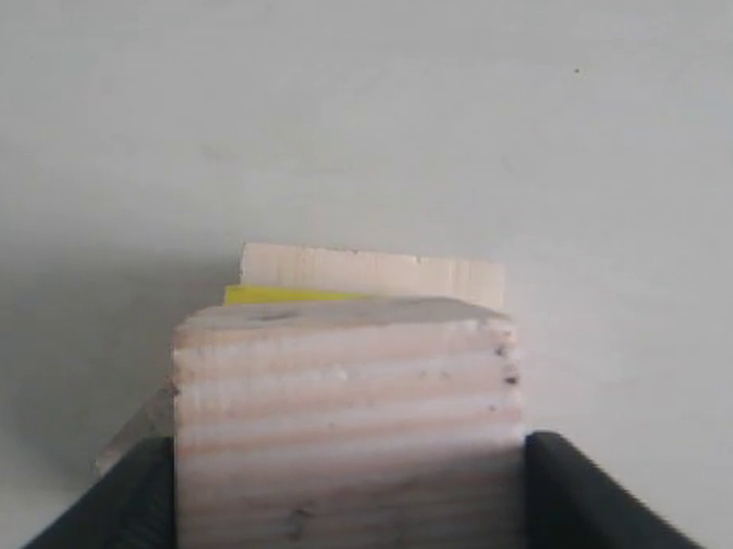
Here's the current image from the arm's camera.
**Question:** Can the camera see the medium cube right now?
**Answer:** yes

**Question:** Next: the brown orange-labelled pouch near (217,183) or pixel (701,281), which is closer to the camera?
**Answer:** I can't see the brown orange-labelled pouch here.

**Question:** If I'm looking through this camera, how far away is pixel (653,385) (centimetres)?
**Answer:** The camera depth at pixel (653,385) is 31.2 cm.

